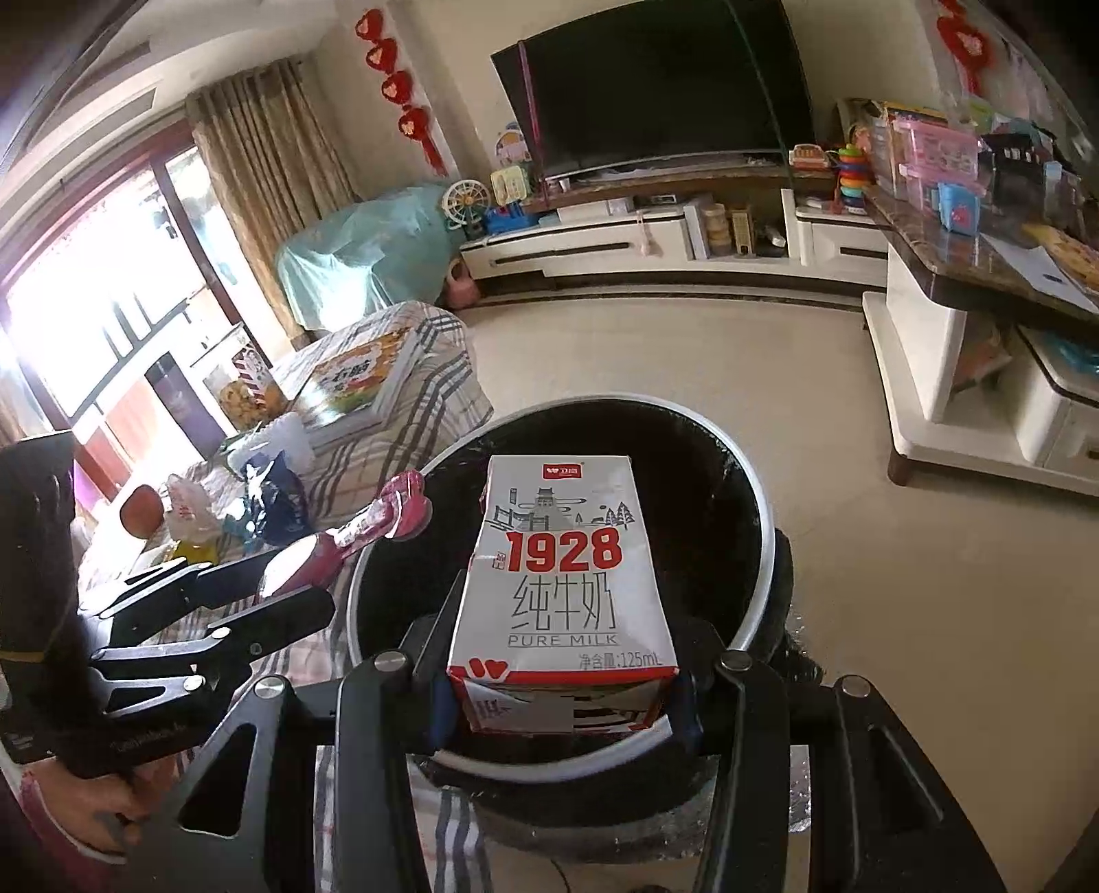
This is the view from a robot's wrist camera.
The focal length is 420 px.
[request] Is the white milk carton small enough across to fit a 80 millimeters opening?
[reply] yes
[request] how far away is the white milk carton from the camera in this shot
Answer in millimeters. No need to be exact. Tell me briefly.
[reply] 82 millimeters.
